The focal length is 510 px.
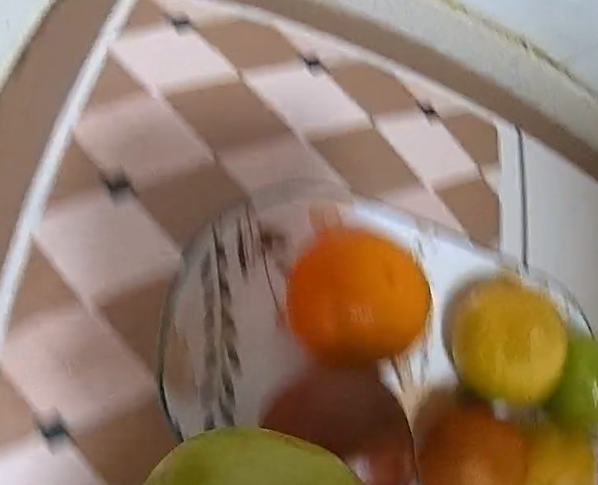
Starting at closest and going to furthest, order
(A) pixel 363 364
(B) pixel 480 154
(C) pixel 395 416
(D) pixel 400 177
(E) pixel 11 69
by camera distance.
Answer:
(C) pixel 395 416
(A) pixel 363 364
(E) pixel 11 69
(D) pixel 400 177
(B) pixel 480 154

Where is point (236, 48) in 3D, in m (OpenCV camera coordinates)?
(-0.035, -0.122, 0.294)

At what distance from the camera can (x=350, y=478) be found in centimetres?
10.1

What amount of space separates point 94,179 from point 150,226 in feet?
0.126

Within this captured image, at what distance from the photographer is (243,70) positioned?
0.951ft

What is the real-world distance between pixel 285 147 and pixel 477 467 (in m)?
0.192

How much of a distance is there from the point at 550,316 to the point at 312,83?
19.1 cm

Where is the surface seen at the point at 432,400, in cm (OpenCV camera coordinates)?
(7.3, 8.1, 25.2)

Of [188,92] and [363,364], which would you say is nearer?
[363,364]

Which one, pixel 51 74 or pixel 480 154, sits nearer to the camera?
pixel 51 74

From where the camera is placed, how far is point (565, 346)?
22.8 cm

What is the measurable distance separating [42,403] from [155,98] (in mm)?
169

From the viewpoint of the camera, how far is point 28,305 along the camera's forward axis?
0.205 metres

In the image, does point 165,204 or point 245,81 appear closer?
point 165,204

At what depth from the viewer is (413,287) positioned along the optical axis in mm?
211

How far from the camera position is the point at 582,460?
214 mm

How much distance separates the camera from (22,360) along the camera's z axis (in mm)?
196

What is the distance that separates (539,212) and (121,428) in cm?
31.1

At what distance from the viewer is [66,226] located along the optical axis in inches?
8.79

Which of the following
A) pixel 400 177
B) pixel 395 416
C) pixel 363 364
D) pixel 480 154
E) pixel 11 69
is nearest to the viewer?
pixel 395 416

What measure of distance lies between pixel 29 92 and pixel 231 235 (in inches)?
5.61

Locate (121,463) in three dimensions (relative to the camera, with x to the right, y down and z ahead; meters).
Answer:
(-0.078, 0.095, 0.195)

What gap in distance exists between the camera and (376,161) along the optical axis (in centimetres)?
29.9
